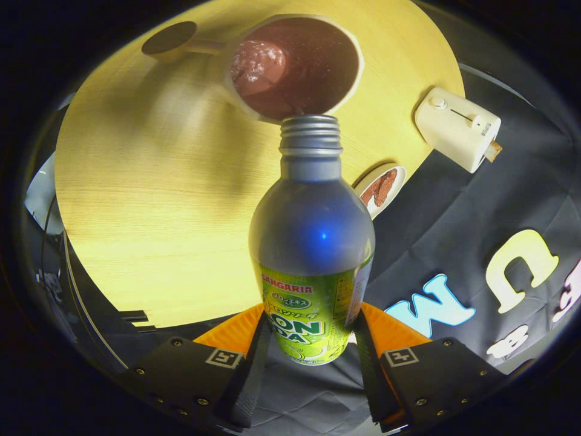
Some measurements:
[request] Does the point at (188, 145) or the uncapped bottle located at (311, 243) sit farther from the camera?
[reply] The point at (188, 145) is the more distant one.
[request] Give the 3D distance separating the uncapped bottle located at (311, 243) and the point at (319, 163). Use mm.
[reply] roughly 37 mm
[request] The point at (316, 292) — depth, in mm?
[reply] Estimated at 81 mm.
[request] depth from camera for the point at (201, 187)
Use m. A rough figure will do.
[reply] It's 0.25 m away.
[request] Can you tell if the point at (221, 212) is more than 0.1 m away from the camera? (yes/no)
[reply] Yes
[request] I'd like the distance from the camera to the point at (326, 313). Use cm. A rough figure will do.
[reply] Around 9 cm.
